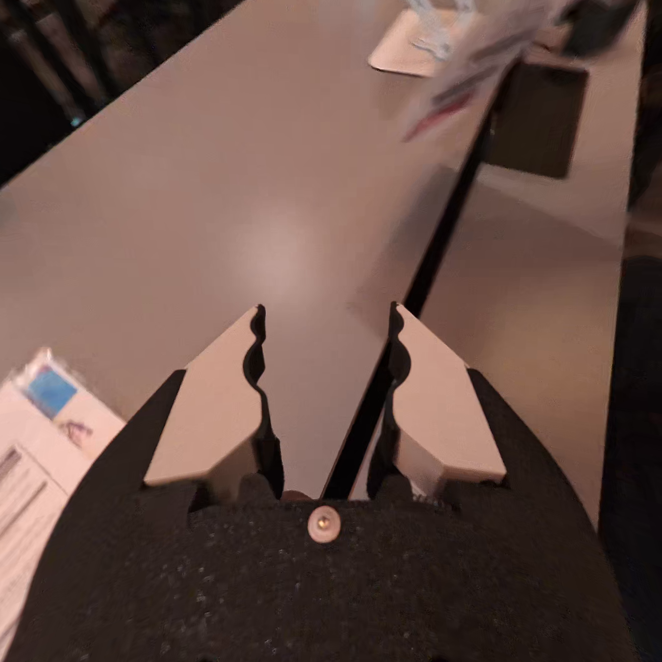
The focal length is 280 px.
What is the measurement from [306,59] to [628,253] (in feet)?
4.425

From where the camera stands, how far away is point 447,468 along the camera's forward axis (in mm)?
62

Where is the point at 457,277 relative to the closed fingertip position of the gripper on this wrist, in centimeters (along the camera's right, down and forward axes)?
(12.7, -3.9, 12.6)

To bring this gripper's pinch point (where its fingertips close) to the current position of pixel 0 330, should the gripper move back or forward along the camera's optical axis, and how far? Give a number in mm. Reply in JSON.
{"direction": "forward", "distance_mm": 140}

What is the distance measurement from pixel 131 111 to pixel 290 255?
419 mm

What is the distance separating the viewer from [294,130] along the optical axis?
0.401m

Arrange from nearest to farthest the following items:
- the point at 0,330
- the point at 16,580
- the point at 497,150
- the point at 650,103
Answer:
the point at 16,580 < the point at 0,330 < the point at 497,150 < the point at 650,103

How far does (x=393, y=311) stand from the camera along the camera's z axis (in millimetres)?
130

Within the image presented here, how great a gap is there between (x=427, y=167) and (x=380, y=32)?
1.239ft

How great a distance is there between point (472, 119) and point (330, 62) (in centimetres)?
27.4

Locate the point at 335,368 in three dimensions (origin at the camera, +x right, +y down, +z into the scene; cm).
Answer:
(0.4, 3.4, 25.0)

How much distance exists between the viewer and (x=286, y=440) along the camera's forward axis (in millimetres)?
228

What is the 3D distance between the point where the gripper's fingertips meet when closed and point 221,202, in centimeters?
28.2

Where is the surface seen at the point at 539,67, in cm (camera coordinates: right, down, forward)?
(32.0, -40.4, 42.5)

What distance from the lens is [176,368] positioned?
262 millimetres

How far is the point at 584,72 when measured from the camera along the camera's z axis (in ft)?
1.343

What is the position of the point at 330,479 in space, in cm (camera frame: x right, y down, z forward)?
(-0.1, 11.5, 21.4)

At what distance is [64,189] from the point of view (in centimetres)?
38.3

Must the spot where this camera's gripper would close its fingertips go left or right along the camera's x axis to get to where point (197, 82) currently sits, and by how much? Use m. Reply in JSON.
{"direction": "left", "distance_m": 0.230}

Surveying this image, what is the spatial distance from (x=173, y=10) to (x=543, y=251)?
352.7 cm

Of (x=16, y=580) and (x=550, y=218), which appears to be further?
(x=550, y=218)

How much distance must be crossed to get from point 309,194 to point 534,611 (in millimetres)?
373

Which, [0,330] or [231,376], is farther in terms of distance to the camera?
[0,330]

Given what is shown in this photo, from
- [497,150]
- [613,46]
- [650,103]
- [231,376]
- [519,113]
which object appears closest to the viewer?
[231,376]

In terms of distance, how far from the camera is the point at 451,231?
1.024 ft

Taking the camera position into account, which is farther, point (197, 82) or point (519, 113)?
point (197, 82)

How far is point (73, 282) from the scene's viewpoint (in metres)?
0.312
